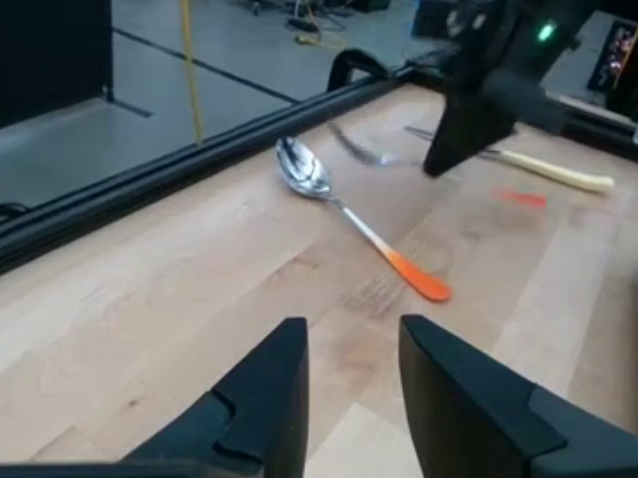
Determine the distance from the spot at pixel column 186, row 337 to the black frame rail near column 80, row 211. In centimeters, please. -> 13.0 cm
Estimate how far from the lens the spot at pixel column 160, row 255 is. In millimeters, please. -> 380 mm
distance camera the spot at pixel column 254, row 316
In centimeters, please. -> 34.9 cm
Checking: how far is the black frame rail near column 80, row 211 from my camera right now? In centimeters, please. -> 38.4 cm
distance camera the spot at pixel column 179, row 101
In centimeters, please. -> 268.9 cm
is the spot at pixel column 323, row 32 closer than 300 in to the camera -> yes
